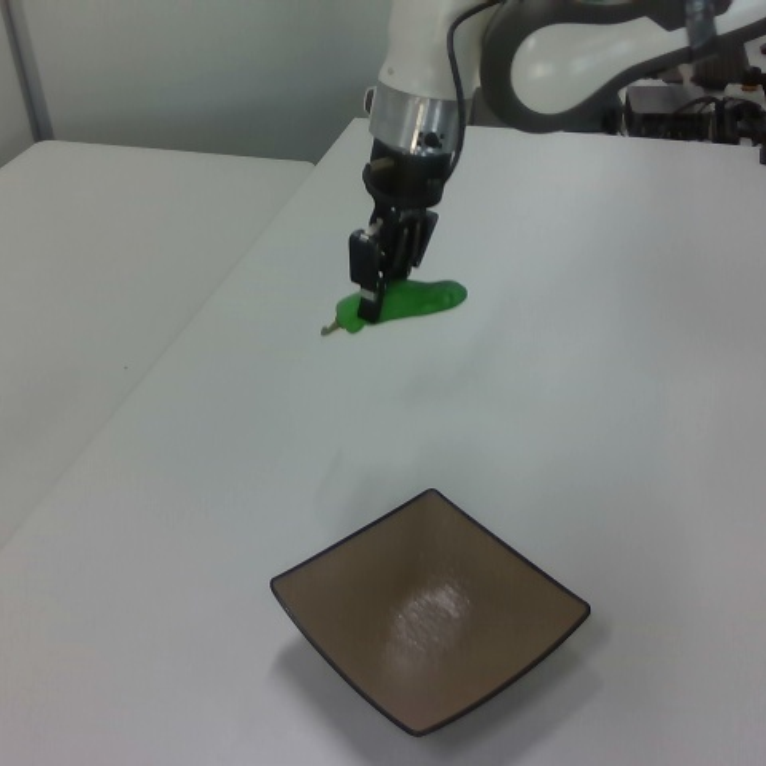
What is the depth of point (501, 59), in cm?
75.6
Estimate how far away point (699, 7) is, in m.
0.73
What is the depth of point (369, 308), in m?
0.97
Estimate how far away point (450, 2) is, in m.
0.81
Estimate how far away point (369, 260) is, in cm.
91.3
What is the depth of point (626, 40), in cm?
74.1
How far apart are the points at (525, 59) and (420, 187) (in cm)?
17.9
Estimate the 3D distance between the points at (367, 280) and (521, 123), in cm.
21.7
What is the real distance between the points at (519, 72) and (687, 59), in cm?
13.1
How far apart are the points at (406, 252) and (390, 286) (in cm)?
4.5
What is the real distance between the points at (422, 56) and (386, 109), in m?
0.06
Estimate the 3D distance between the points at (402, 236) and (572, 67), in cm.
24.1
